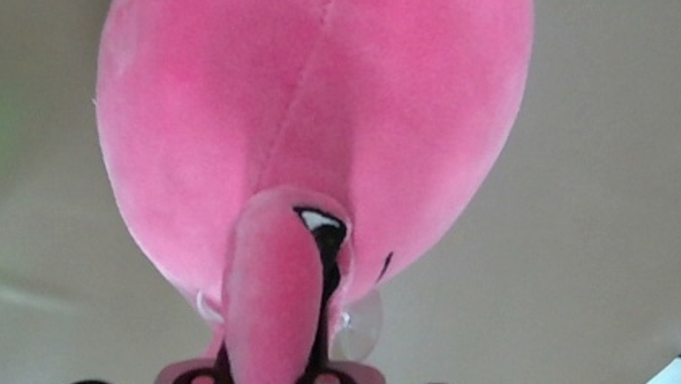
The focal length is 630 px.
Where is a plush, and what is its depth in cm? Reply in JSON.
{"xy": [317, 38], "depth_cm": 15.8}
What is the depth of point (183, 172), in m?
0.16
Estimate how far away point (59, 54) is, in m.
0.66
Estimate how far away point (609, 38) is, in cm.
54.1
